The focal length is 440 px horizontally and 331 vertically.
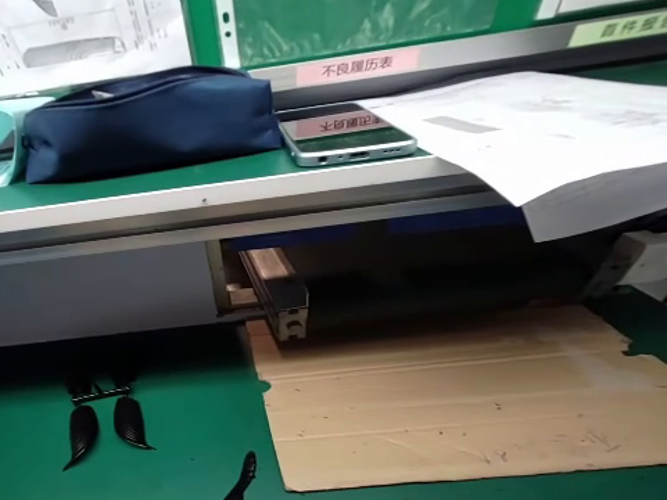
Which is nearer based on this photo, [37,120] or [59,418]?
[37,120]

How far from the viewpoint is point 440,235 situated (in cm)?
74.2

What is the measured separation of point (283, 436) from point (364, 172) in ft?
1.305

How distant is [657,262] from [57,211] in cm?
75.6

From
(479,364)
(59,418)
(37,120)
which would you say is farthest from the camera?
(479,364)

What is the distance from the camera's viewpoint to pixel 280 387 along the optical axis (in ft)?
1.857

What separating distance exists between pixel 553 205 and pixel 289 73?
0.886ft

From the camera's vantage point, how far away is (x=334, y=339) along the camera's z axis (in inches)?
26.28

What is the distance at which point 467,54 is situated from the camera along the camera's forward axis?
0.497 metres

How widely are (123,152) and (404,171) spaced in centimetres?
19.2

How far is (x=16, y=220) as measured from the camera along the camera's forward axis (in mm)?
273

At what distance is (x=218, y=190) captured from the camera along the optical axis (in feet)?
0.998

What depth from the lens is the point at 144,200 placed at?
11.62 inches

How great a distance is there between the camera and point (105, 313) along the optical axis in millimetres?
626

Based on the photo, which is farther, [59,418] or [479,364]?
[479,364]

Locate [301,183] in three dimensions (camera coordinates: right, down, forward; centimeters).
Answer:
(-2.4, -5.9, 31.9)

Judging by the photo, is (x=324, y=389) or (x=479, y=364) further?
(x=479, y=364)

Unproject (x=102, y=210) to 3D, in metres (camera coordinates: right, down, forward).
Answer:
(-0.158, -0.040, 0.288)

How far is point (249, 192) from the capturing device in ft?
1.018

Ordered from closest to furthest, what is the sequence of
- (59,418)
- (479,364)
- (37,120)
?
(37,120) < (59,418) < (479,364)

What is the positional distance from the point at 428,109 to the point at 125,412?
553 mm

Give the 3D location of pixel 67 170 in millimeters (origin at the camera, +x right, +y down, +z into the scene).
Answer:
(-192, -82, 302)

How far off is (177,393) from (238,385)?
88mm
